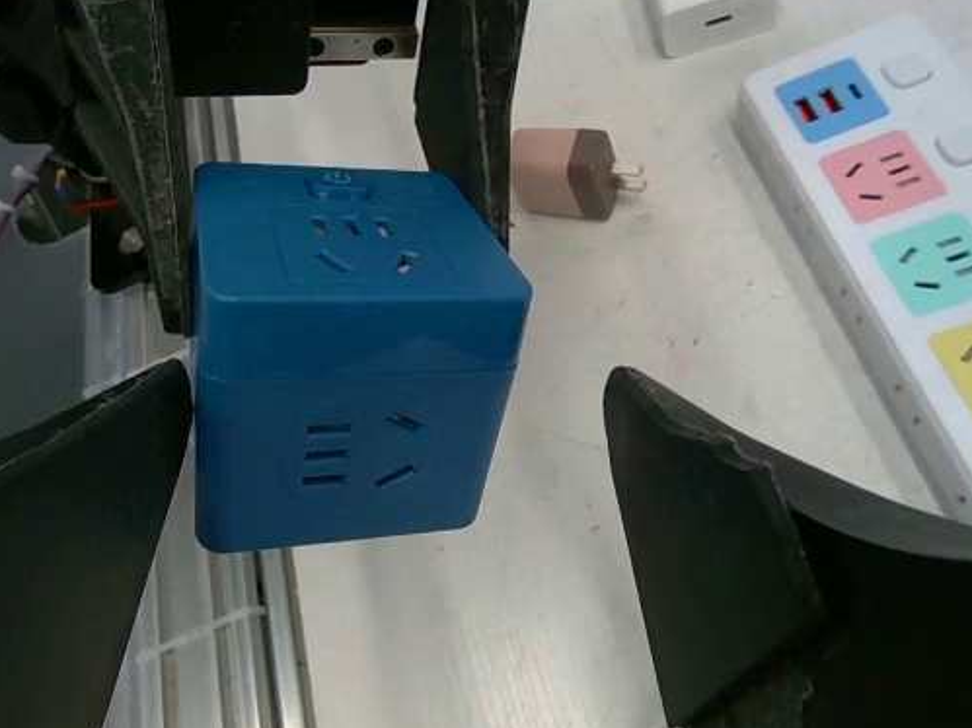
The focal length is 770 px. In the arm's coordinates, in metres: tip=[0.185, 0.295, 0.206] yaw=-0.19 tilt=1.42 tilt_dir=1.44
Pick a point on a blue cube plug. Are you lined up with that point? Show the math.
Blue cube plug: at (361, 306)
Spot straight below the gripper: (396, 382)
Gap right in the image ≈ 0.004 m
Gap up in the image ≈ 0.002 m
Image right, in the arm's axes = (cos(yaw), sin(yaw)) = (cos(-0.19), sin(-0.19)) = (0.982, -0.189)
Image up, in the arm's axes = (-sin(yaw), cos(yaw)) = (0.189, 0.982)
Move = gap right * image right + gap up * image up = 0.004 * (0.982, -0.189) + 0.002 * (0.189, 0.982) = (0.004, 0.001) m
Target = tip + move = (0.185, 0.295) + (0.004, 0.001) = (0.189, 0.296) m
Length of the move = sqrt(0.004^2 + 0.001^2) = 0.004 m
Lined up (within 0.02 m)? 0.004 < 0.02, so yes
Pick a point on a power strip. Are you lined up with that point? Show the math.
Power strip: at (910, 199)
Spot straight below the gripper: (396, 382)
Gap right in the image ≈ 0.147 m
Gap up in the image ≈ 0.117 m
Image right, in the arm's axes = (cos(yaw), sin(yaw)) = (cos(-0.19), sin(-0.19)) = (0.982, -0.189)
Image up, in the arm's axes = (-sin(yaw), cos(yaw)) = (0.189, 0.982)
Move = gap right * image right + gap up * image up = 0.147 * (0.982, -0.189) + 0.117 * (0.189, 0.982) = (0.166, 0.087) m
Target = tip + move = (0.185, 0.295) + (0.166, 0.087) = (0.351, 0.382) m
Length of the move = sqrt(0.166^2 + 0.087^2) = 0.187 m
Lined up (within 0.02 m)? 0.187 >= 0.02, so no
